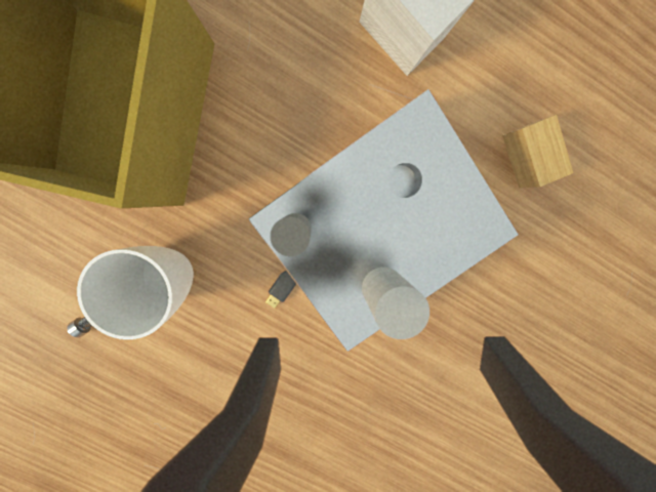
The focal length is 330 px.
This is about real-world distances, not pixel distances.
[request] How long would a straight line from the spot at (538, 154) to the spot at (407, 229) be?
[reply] 0.101 m
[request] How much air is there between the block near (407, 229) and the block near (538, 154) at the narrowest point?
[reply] 0.038 m
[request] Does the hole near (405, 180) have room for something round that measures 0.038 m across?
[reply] no
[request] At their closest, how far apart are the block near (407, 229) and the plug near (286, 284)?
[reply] 0.004 m
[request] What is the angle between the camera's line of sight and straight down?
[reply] 8 deg
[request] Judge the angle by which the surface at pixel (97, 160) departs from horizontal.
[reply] 0 deg
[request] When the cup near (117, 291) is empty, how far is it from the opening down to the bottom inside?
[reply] 0.051 m
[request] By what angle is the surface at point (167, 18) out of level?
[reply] 90 deg
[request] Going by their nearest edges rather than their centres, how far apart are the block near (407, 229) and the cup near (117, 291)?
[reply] 0.052 m
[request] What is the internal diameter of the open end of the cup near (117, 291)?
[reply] 0.046 m
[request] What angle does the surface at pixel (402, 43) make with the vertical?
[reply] 0 deg
